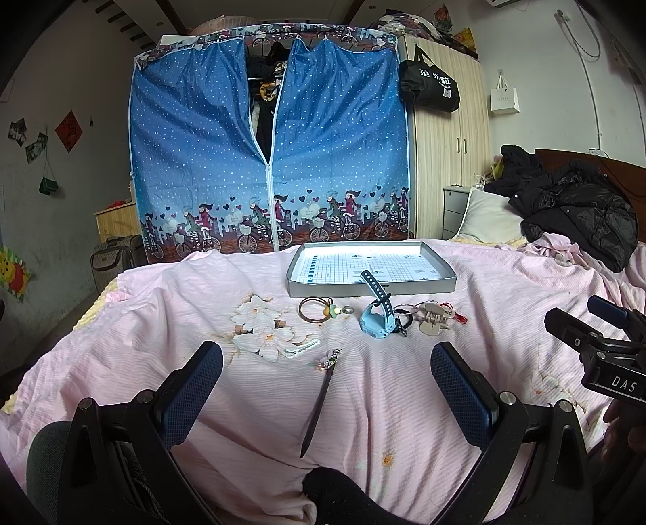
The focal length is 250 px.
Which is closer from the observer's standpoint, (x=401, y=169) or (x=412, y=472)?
(x=412, y=472)

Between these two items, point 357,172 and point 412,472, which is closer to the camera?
point 412,472

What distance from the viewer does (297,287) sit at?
473 millimetres

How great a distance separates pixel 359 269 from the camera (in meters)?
0.584

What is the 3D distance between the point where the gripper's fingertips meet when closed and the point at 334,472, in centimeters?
13.0

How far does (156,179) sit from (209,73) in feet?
1.999

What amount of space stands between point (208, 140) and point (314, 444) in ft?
4.148

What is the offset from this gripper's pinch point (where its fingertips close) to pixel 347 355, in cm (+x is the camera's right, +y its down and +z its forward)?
(3.1, 7.6, 18.3)

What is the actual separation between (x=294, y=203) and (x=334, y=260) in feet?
2.058

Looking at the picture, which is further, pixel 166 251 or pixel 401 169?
pixel 401 169

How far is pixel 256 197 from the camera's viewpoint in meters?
1.124

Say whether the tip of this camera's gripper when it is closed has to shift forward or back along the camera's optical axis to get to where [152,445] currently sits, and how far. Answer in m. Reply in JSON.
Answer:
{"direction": "back", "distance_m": 0.089}

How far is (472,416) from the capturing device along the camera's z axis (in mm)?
63

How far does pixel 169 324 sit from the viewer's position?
351 mm

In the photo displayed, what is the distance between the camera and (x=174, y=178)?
1010 mm

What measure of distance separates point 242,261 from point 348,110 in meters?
0.960

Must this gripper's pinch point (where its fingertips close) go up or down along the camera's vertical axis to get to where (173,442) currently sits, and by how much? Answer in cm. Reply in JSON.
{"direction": "down", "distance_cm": 2.1}

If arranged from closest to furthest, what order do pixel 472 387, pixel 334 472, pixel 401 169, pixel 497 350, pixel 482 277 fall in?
pixel 472 387, pixel 334 472, pixel 497 350, pixel 482 277, pixel 401 169

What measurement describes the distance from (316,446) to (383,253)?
22.24 inches

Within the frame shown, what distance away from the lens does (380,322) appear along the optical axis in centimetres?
37.9

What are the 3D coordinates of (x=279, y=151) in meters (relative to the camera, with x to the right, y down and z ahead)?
(-0.219, -0.591, 1.099)

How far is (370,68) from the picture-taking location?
96.9cm

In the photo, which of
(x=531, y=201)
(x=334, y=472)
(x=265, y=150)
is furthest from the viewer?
(x=265, y=150)

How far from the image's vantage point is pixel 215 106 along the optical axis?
3.002 feet

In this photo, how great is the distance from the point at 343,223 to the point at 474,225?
2.124 ft

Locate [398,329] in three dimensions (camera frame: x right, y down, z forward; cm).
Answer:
(11.7, 9.0, 37.0)

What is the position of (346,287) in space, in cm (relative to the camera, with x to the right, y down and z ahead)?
(4.2, 2.9, 46.6)
